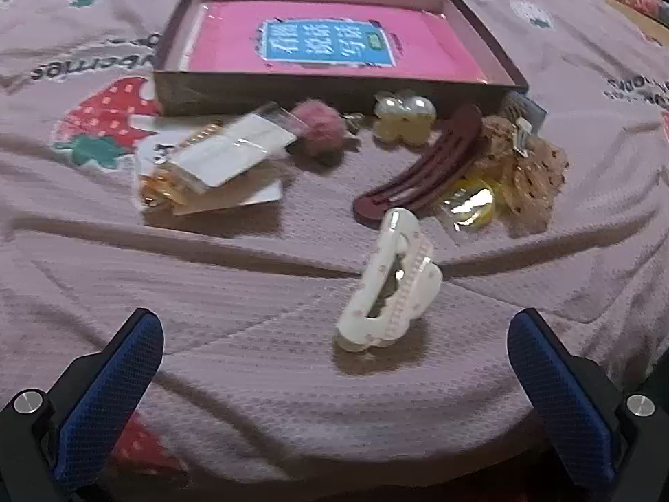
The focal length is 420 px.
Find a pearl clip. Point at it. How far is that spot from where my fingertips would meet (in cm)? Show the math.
Where the fingertips would meet: at (331, 309), depth ~ 13.1 cm
Pearl clip: at (402, 115), depth ~ 29.0 cm
Forward = object depth - fingertip depth = 29.0 - 13.1 = 15.9 cm
Right of the fingertips ~ 5.0 cm
Down from the fingertips ~ -9.3 cm
Straight-line distance = sqrt(forward**2 + right**2 + down**2) = sqrt(15.9**2 + 5.0**2 + (-9.3)**2) = 19.1 cm
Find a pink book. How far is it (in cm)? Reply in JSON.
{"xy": [334, 43], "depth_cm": 39.1}
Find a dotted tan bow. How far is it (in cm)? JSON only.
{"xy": [533, 167], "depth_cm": 26.0}
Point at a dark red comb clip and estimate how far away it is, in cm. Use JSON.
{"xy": [423, 167], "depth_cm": 27.3}
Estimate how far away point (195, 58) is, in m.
0.36
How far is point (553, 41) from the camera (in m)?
0.46
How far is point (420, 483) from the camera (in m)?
0.21
